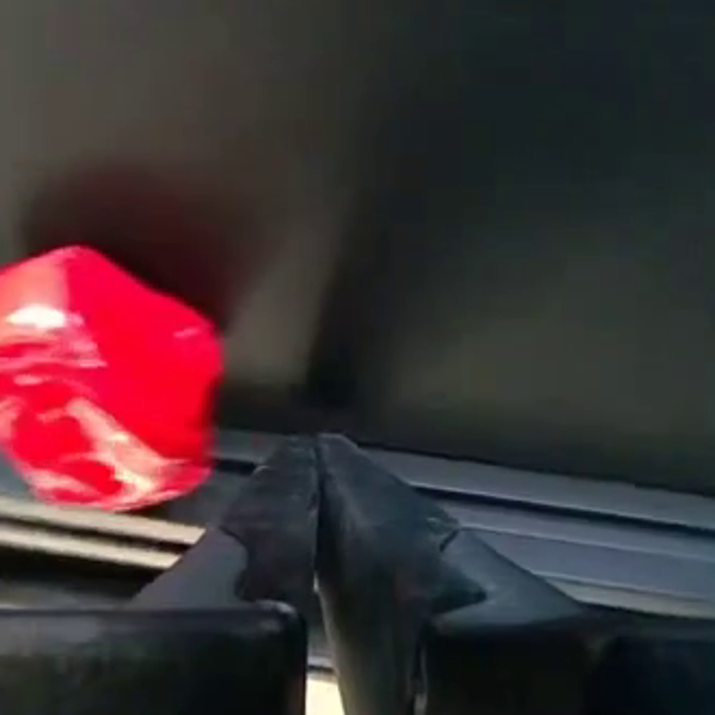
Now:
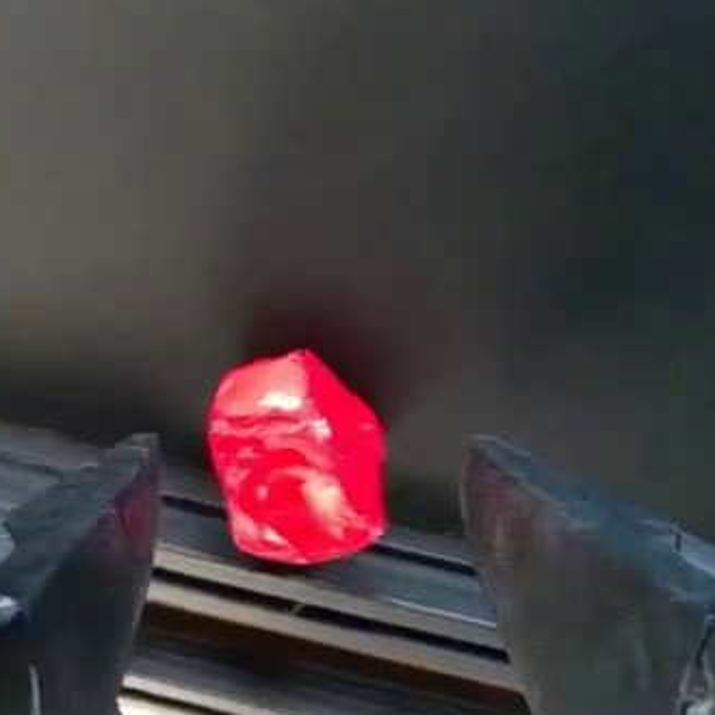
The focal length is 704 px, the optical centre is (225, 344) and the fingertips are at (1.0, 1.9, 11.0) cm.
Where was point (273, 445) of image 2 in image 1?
[32, 379]
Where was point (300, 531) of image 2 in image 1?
[102, 479]
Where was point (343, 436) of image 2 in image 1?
[133, 356]
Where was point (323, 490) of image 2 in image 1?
[111, 430]
